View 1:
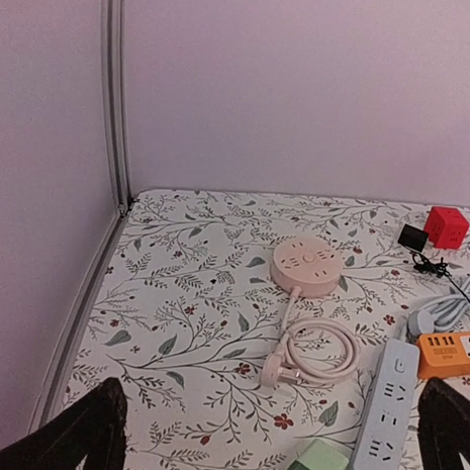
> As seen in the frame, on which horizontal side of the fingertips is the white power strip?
right
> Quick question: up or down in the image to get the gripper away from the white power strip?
up
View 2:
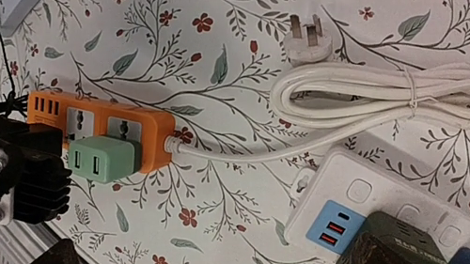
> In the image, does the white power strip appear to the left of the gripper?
no
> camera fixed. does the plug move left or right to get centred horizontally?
left
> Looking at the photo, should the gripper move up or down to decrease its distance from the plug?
up
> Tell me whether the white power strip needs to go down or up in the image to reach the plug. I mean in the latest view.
up
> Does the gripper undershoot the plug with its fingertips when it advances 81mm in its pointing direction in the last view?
yes
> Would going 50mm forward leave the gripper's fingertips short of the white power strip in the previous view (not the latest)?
yes
